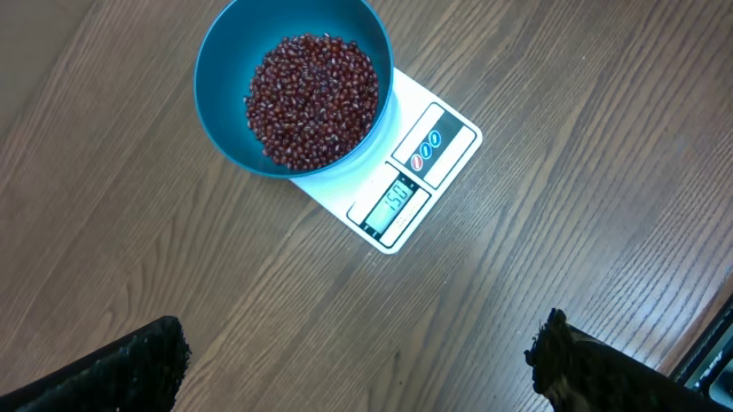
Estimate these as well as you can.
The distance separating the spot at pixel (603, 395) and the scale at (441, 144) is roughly 30.4 cm.
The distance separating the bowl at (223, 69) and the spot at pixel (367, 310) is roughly 26.7 cm.
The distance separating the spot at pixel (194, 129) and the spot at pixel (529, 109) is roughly 36.2 cm.
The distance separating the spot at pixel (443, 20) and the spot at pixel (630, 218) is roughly 26.8 cm.
